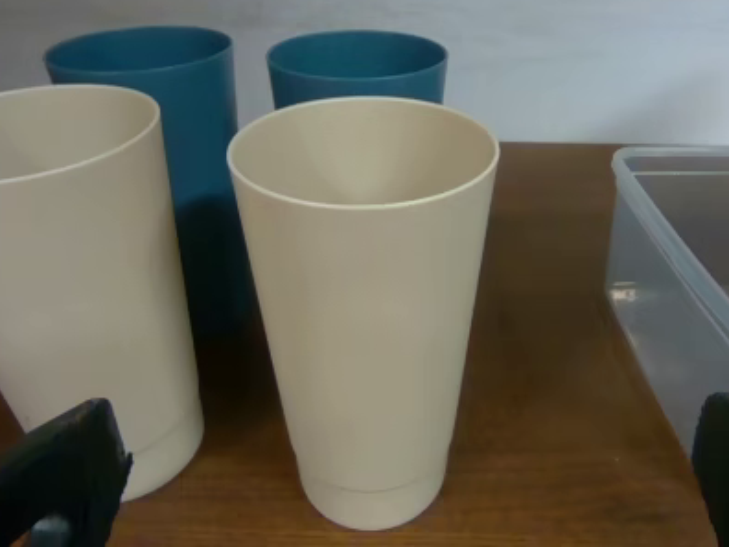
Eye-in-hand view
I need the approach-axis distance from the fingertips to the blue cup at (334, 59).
About 26.2 cm.
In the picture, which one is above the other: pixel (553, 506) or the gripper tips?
In the picture, the gripper tips are above pixel (553, 506).
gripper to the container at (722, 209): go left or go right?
Hmm, right.
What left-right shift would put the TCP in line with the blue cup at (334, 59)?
4.5 cm to the left, more or less.
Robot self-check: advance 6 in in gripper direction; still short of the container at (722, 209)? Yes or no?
yes
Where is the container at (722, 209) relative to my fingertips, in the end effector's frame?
Shift 19.9 cm to the right, 9.3 cm down and 27.9 cm forward.
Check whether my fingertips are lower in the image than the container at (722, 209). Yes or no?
Yes.
